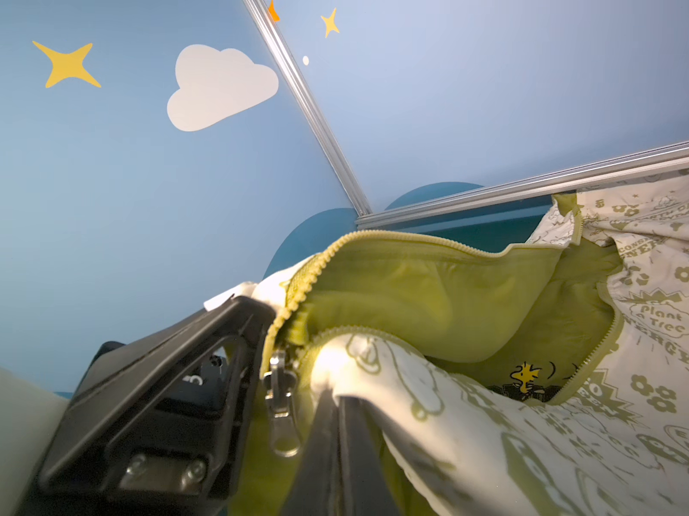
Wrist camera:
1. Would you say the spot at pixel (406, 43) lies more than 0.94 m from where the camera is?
No
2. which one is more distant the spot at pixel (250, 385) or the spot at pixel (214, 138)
spot at pixel (214, 138)
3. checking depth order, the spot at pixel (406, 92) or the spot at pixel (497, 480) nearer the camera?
spot at pixel (497, 480)
